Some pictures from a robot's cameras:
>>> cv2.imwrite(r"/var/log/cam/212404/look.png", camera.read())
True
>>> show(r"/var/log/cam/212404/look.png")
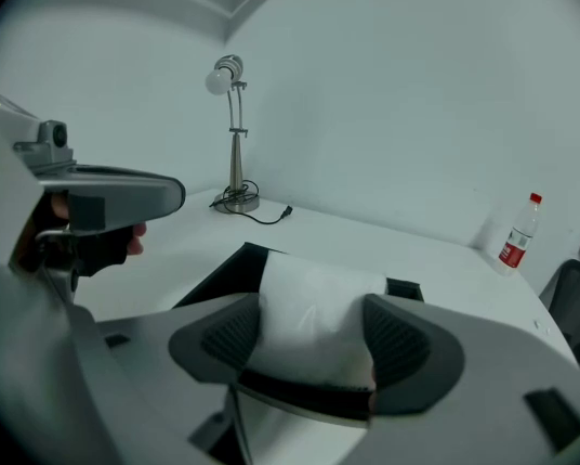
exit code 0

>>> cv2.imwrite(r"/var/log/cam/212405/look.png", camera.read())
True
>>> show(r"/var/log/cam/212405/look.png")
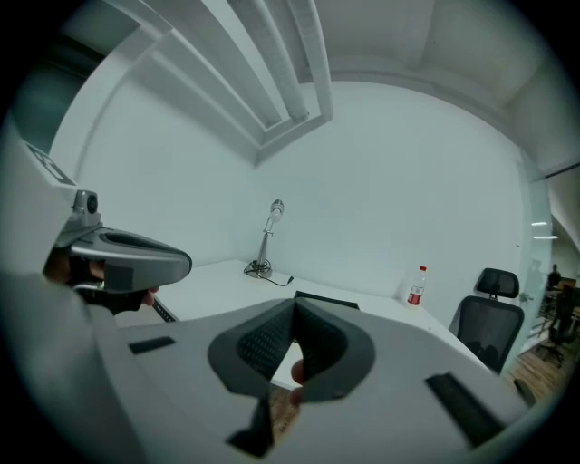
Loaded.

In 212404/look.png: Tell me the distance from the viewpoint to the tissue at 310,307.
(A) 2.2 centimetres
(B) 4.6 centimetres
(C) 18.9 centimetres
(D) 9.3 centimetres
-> D
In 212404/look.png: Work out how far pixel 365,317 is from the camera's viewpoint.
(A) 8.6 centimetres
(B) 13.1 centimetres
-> A
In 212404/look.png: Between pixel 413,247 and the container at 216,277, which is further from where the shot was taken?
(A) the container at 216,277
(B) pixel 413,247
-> B
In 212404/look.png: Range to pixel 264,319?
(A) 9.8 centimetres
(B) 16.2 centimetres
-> A
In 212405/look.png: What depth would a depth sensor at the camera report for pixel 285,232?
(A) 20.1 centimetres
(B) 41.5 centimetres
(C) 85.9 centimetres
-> C
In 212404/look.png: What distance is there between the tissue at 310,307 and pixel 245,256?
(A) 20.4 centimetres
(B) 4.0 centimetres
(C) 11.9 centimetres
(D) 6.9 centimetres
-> C
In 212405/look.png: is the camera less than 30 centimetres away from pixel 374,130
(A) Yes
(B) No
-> B
